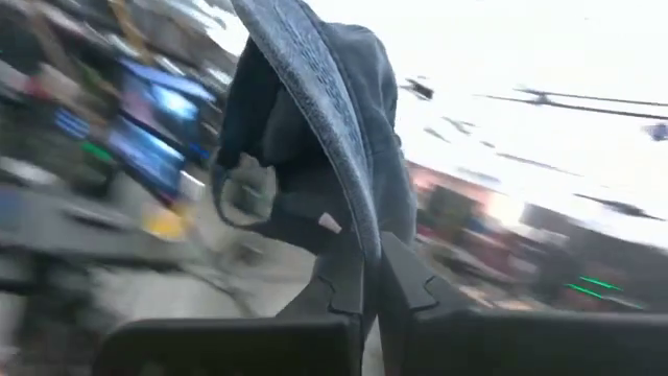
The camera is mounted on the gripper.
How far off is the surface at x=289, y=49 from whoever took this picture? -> About 0.08 m
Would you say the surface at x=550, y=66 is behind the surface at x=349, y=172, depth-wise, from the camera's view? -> Yes
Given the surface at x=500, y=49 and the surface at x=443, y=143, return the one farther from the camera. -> The surface at x=443, y=143
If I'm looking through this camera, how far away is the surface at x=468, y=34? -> About 2.73 m
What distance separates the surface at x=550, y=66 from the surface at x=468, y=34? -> About 0.67 m
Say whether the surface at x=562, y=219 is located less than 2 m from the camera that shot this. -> No
